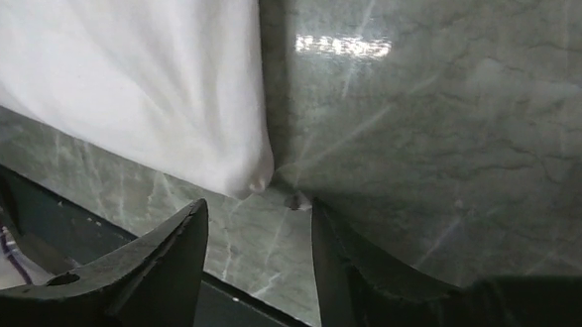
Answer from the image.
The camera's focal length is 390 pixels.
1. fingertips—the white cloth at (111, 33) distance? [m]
Looks like 0.086 m.
